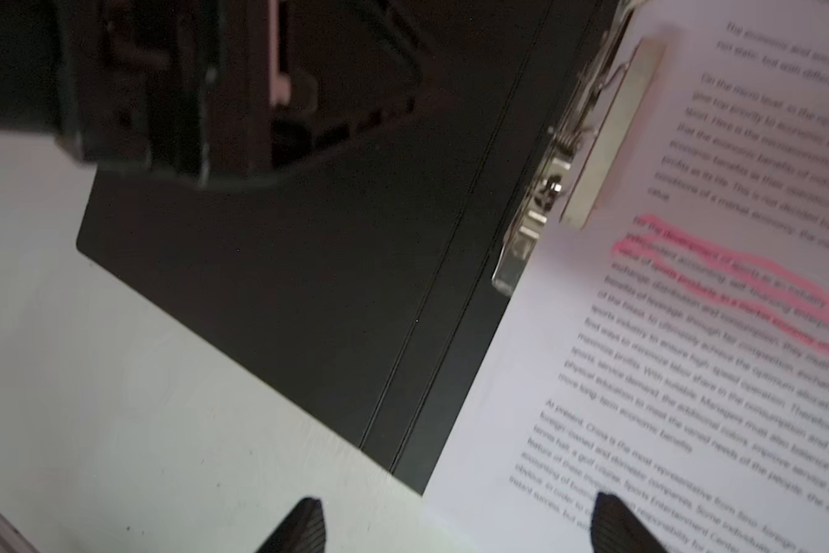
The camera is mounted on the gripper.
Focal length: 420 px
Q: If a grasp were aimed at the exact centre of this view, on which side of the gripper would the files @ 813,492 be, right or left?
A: right
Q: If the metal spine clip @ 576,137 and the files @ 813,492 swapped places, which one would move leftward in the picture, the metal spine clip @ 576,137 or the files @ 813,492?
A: the files
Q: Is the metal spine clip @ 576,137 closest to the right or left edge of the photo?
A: right
